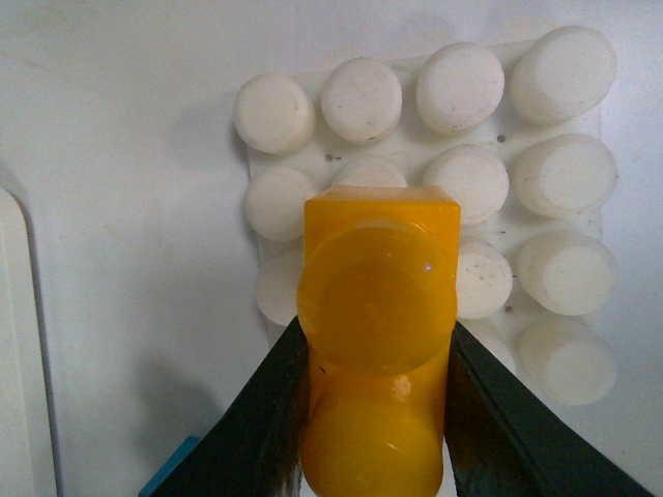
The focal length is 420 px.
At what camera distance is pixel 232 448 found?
61mm

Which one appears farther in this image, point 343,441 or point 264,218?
point 264,218

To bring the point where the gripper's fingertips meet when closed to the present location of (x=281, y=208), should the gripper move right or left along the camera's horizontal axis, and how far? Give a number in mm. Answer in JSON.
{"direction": "left", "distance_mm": 28}

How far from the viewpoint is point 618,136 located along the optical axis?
146mm

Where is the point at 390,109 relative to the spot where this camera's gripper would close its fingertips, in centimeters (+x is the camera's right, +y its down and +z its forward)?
(0.9, -6.6, 3.5)

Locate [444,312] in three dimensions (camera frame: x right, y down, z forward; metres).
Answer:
(0.020, 0.010, 0.072)

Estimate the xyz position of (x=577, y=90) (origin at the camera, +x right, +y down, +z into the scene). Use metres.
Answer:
(0.075, -0.050, 0.125)

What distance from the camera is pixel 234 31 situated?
0.540 feet

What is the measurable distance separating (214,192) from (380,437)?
132 mm

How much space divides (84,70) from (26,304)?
10.9 centimetres

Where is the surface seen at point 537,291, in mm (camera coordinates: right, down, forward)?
(69, 12, 138)

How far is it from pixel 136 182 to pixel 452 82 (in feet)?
0.448

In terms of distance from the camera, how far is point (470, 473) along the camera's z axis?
0.079 m

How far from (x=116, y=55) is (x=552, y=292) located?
195 millimetres

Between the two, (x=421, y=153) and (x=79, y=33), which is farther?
(x=79, y=33)

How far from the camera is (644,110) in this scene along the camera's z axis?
0.143 meters

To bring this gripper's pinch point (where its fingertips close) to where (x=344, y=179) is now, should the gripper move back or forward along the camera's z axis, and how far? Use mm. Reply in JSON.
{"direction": "forward", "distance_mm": 44}

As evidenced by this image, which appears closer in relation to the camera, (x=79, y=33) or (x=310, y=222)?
(x=310, y=222)

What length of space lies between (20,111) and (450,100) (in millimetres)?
189

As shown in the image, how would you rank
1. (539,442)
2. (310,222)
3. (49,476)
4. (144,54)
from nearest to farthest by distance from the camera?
1. (539,442)
2. (310,222)
3. (144,54)
4. (49,476)

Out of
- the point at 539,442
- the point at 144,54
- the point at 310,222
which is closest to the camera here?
the point at 539,442

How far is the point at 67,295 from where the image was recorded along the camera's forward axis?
0.199 m

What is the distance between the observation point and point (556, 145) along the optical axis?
129 mm

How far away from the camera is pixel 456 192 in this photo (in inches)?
5.35

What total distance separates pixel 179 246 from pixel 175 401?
7.4cm

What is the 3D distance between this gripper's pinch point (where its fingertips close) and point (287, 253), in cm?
6.6

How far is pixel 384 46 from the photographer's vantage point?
0.156 metres
